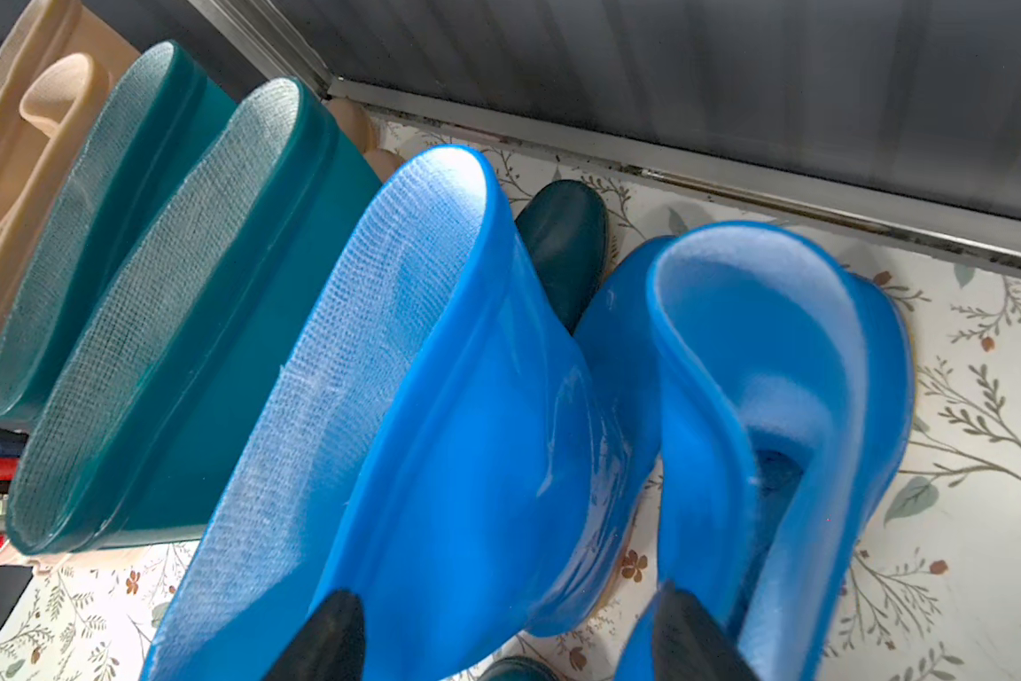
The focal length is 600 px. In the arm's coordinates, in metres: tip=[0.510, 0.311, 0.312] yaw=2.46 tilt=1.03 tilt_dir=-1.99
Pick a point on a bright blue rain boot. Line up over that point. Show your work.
Bright blue rain boot: pixel (431, 484)
Where the gripper would land: (720, 640)
Gap right in the picture ≈ -0.046 m
Gap up in the picture ≈ 0.032 m
Picture right, in the arm's axes = (cos(yaw), sin(yaw)) = (cos(2.46), sin(2.46)) = (-0.777, 0.630)
Picture up, in the arm's axes = (-sin(yaw), cos(yaw)) = (-0.630, -0.777)
Move = gap right · picture right + gap up · picture up = -0.046 · (-0.777, 0.630) + 0.032 · (-0.630, -0.777) = (0.016, -0.054) m
Goal = tip + move = (0.510, 0.311) + (0.016, -0.054) = (0.526, 0.257) m
Length of the move = √(0.016² + (-0.054)²) = 0.056 m
Lined up before moving (within 0.02 m)? 0.056 ≥ 0.02, so no
